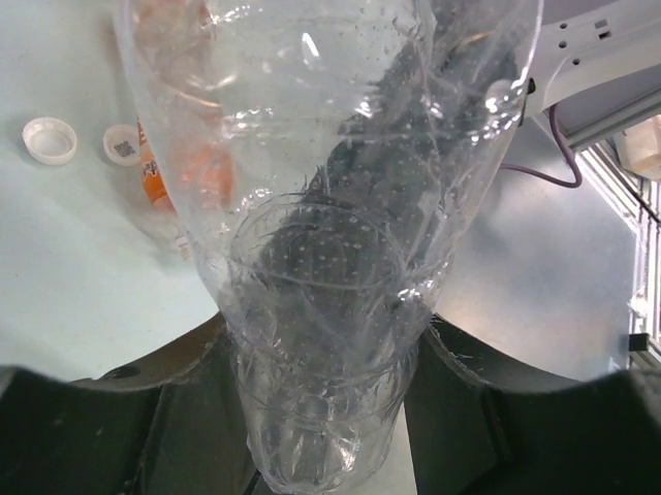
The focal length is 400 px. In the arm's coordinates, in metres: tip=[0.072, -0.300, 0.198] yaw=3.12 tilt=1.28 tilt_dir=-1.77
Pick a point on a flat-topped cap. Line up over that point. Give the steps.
Flat-topped cap: pixel (123, 144)
Going straight down, the gripper lands at: (205, 350)
Error right in the picture ≈ -0.081 m
Error up in the picture ≈ 0.152 m
Picture right, in the arm's axes = (cos(yaw), sin(yaw)) = (cos(3.12), sin(3.12)) = (-1.000, 0.022)
Picture up, in the arm's axes = (-sin(yaw), cos(yaw)) = (-0.022, -1.000)
Move = error right * picture right + error up * picture up = -0.081 * (-1.000, 0.022) + 0.152 * (-0.022, -1.000) = (0.078, -0.154) m
Goal = tip + move = (0.072, -0.300) + (0.078, -0.154) = (0.150, -0.454) m
Length of the move = sqrt(0.078^2 + (-0.154)^2) = 0.173 m
Lined up before moving (within 0.02 m)? 0.173 >= 0.02, so no
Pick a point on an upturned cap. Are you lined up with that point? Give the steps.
Upturned cap: pixel (49, 140)
Going straight down, the gripper lands at: (205, 350)
Error right in the picture ≈ -0.128 m
Error up in the picture ≈ 0.140 m
Picture right, in the arm's axes = (cos(yaw), sin(yaw)) = (cos(3.12), sin(3.12)) = (-1.000, 0.022)
Picture up, in the arm's axes = (-sin(yaw), cos(yaw)) = (-0.022, -1.000)
Move = error right * picture right + error up * picture up = -0.128 * (-1.000, 0.022) + 0.140 * (-0.022, -1.000) = (0.125, -0.143) m
Goal = tip + move = (0.072, -0.300) + (0.125, -0.143) = (0.197, -0.443) m
Length of the move = sqrt(0.125^2 + (-0.143)^2) = 0.190 m
Lined up (within 0.02 m)? 0.190 >= 0.02, so no
